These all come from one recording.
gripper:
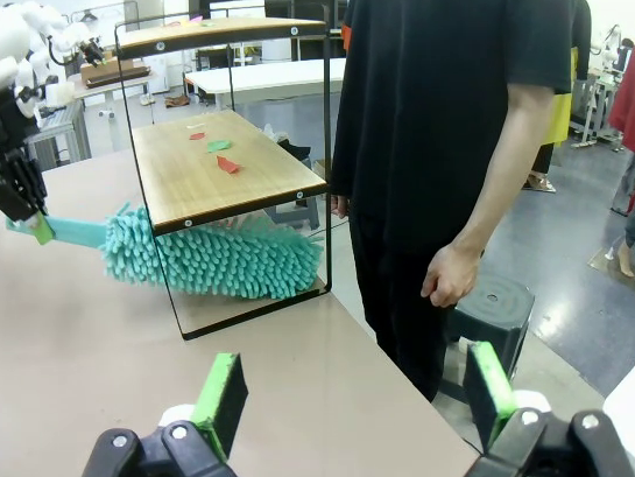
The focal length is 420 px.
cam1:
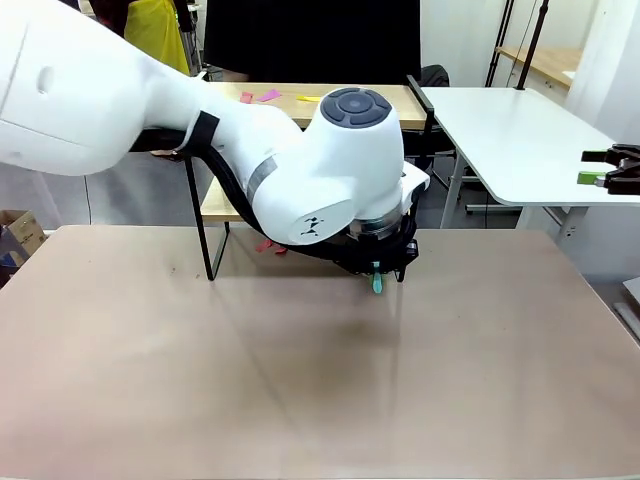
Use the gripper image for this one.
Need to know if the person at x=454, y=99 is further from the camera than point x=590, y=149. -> No.
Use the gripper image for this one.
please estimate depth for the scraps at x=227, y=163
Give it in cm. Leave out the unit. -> 53
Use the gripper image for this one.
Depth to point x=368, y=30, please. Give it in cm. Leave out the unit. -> 65
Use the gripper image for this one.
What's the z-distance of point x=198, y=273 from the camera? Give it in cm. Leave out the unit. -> 50
